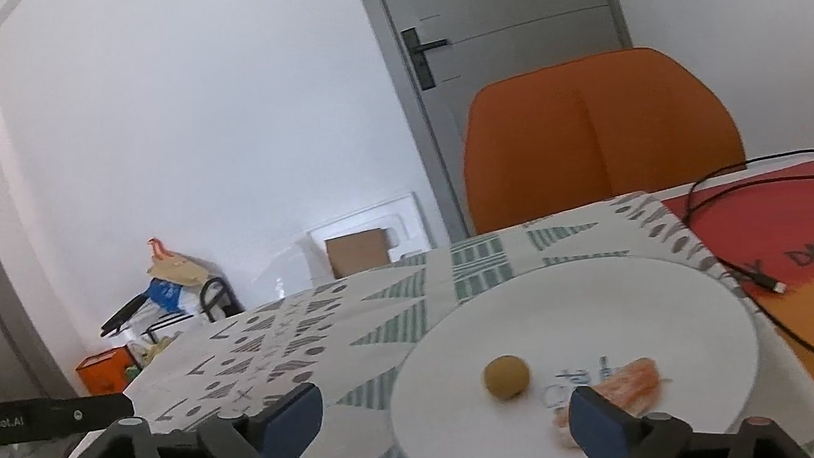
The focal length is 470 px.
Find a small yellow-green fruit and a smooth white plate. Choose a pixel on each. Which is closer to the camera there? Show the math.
Small yellow-green fruit: pixel (507, 375), depth ~ 25.9 cm
Smooth white plate: pixel (565, 316), depth ~ 30.3 cm
Comparison: 25.9 < 30.3
Answer: small yellow-green fruit
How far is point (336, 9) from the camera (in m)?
1.448
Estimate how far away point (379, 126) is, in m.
1.633
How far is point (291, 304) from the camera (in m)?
0.554
